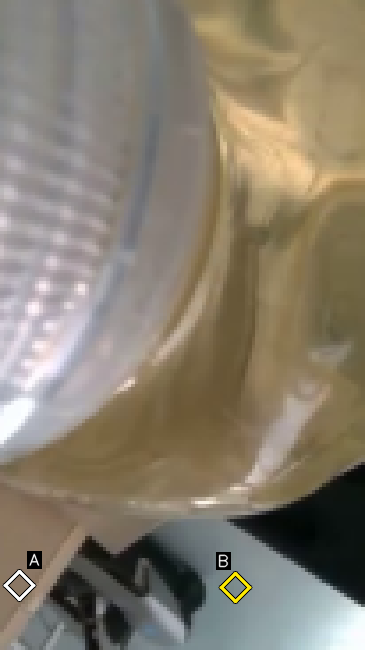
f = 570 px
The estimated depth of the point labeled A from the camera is 0.68m.
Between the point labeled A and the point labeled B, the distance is 1.51m.
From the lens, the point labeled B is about 2.00m away.
